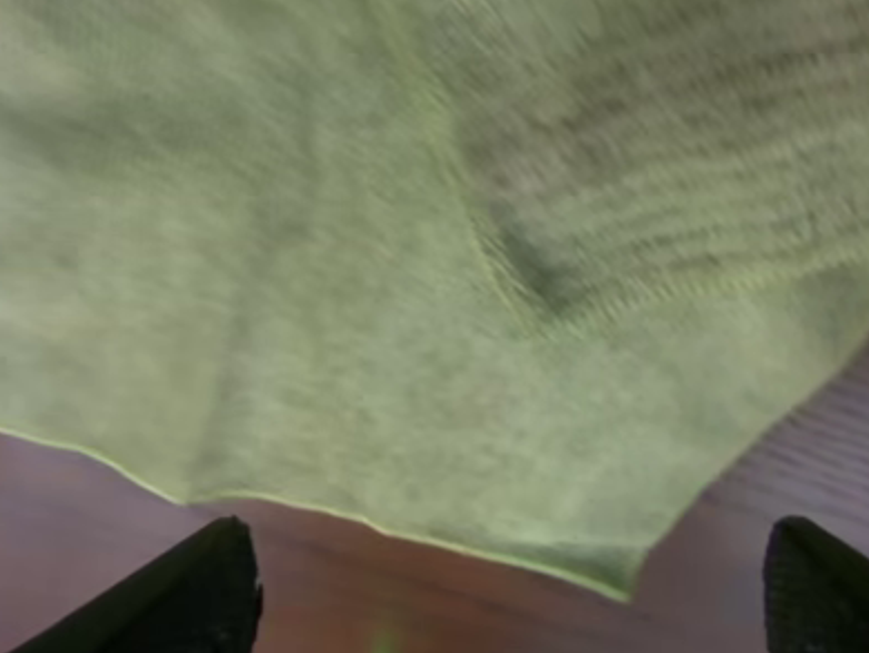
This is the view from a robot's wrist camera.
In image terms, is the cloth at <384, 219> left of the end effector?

yes

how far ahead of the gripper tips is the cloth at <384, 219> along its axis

I'd say 97 millimeters.

